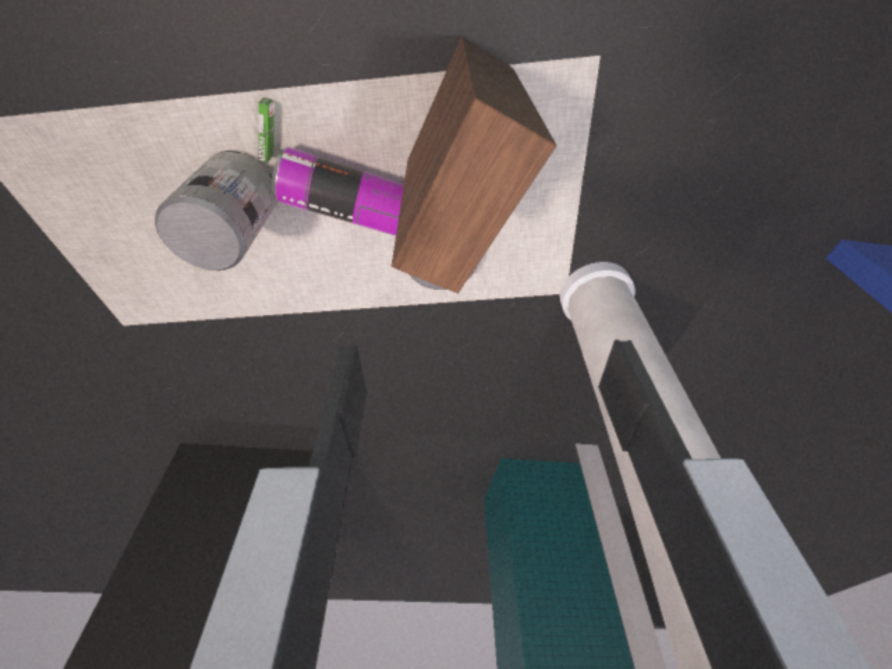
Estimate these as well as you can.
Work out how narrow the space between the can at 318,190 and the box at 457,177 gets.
0.016 m

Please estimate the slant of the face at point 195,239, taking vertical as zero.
90 deg

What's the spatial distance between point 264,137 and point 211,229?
0.107 m

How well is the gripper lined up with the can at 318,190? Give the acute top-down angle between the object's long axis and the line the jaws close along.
20 deg

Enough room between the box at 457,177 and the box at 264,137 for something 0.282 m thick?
nope

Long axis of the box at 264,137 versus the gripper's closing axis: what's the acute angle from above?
72 deg

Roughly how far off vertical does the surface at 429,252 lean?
90 deg

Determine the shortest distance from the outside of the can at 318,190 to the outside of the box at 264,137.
0.012 m

